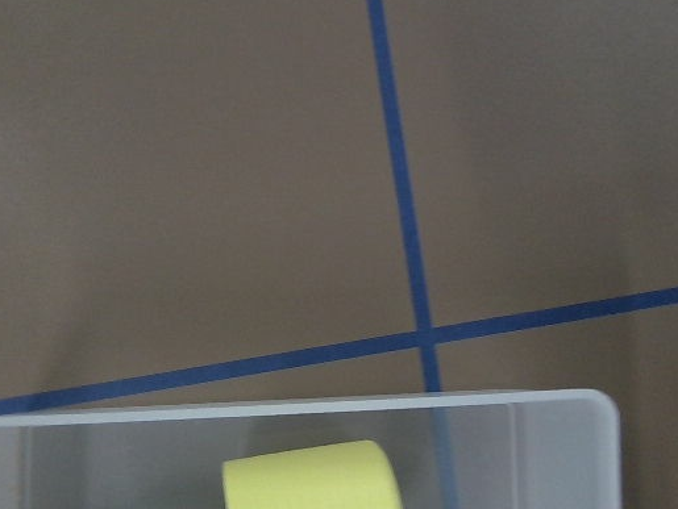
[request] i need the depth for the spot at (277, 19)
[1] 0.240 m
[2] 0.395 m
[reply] 2
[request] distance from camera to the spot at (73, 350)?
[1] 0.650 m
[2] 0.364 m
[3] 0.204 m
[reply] 2
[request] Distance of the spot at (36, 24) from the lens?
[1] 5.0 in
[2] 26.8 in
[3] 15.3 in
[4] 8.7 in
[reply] 3
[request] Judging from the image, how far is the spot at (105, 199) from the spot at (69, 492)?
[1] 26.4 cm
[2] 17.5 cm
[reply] 2
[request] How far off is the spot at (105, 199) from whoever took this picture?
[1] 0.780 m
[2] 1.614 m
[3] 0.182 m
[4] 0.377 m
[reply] 4
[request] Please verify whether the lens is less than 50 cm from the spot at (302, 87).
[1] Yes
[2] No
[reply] 1
